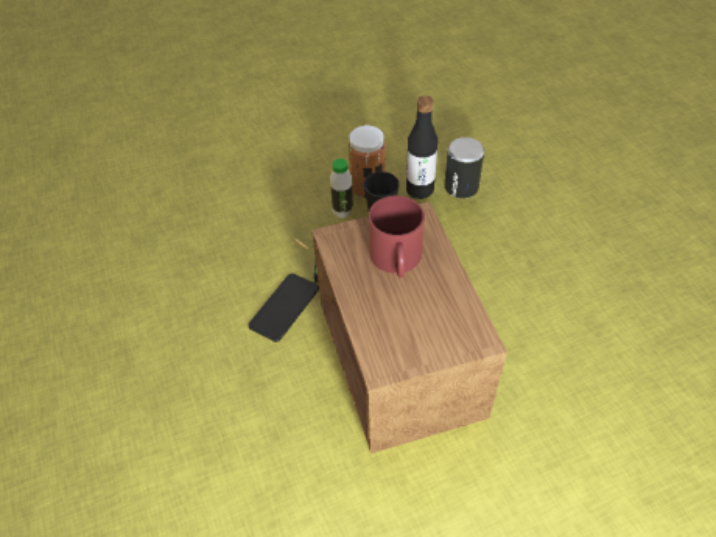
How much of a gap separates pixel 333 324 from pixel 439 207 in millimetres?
370

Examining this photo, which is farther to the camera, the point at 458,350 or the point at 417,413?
the point at 417,413

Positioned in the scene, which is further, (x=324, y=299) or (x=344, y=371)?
(x=324, y=299)

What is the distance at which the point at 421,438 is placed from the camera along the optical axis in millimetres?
1105

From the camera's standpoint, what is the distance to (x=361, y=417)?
1118mm

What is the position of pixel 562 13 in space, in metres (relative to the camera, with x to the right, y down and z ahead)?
(0.560, -0.696, 1.879)

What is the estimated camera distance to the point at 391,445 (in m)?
1.094

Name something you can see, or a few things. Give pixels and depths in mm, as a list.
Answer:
- jar (365, 156): 1359 mm
- mug (396, 221): 1086 mm
- bottle (422, 151): 1348 mm

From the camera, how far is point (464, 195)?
143.4cm

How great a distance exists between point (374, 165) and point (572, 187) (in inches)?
16.95

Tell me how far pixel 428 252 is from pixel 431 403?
236mm

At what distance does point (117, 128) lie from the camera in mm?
1627

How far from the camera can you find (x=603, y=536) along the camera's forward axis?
100.2cm

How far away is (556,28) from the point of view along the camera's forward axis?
1.833m

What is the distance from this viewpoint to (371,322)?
1.003m

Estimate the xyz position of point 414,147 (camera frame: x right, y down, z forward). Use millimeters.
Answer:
(112, -238, 1346)

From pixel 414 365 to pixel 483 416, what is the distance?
0.226 meters
